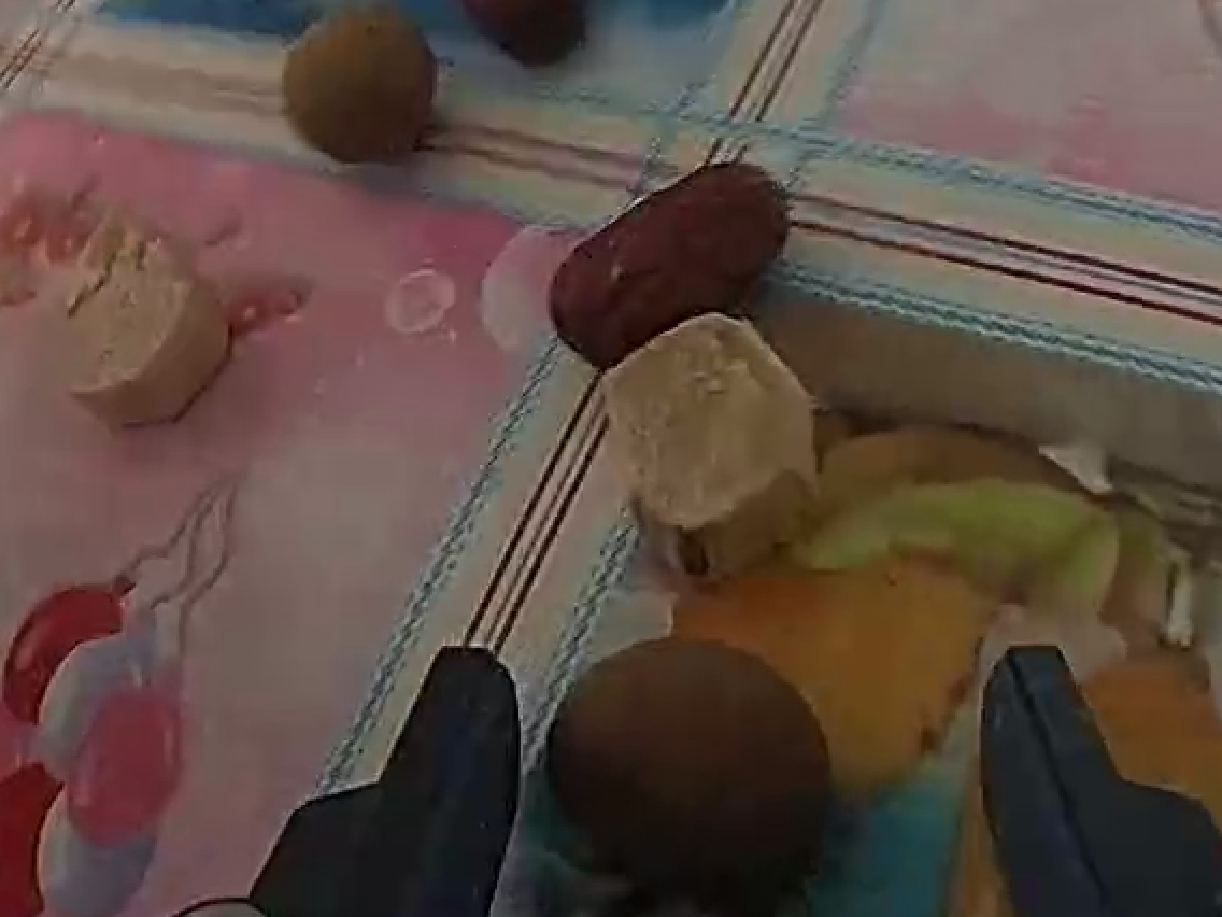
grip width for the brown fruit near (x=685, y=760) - 0.027 m.
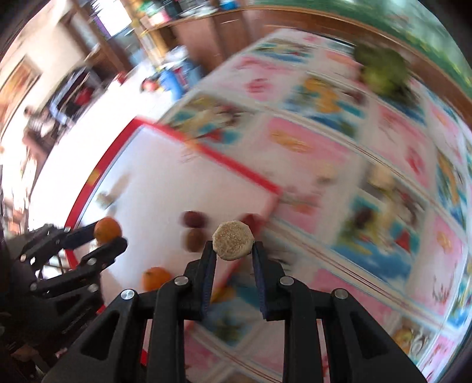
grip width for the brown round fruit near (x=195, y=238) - 0.022 m.
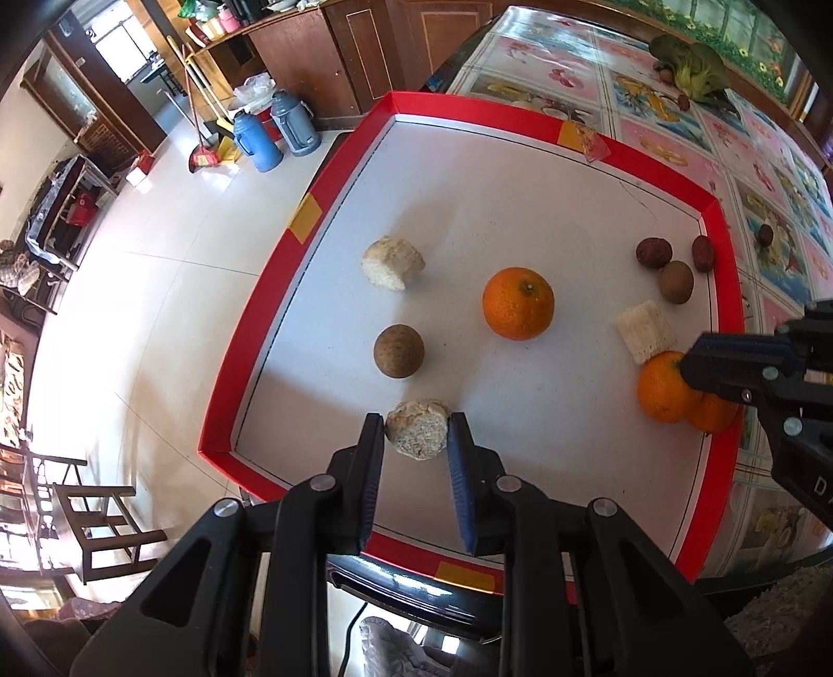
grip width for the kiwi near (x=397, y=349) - 0.022 m.
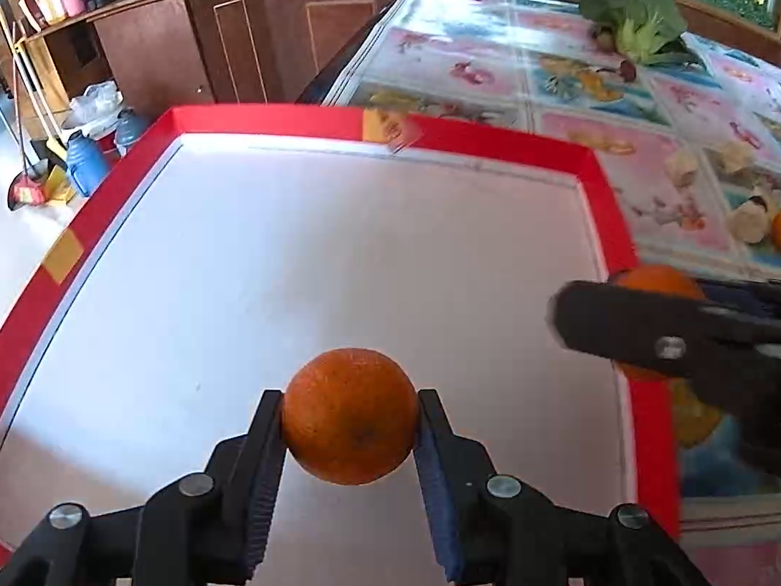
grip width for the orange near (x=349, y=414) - 0.033 m.
